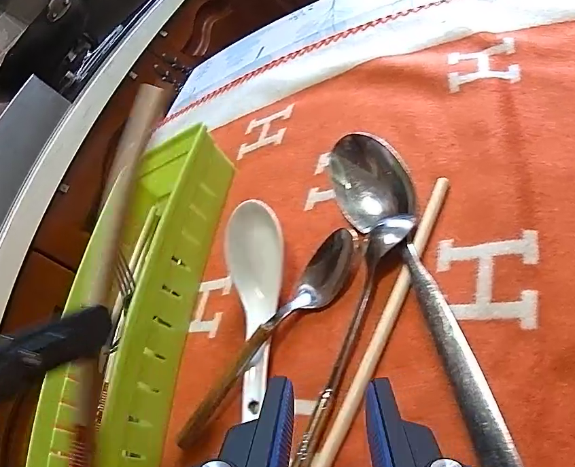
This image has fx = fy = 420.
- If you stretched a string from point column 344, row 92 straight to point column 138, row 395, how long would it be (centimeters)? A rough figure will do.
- About 24 cm, straight-line.
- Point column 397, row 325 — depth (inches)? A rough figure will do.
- Maybe 7 in.
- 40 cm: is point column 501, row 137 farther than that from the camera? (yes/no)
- no
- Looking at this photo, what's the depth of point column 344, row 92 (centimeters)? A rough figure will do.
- 29 cm.
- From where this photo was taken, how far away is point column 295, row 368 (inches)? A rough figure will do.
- Roughly 8 in from the viewpoint.
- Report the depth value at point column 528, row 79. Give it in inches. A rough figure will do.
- About 8 in.
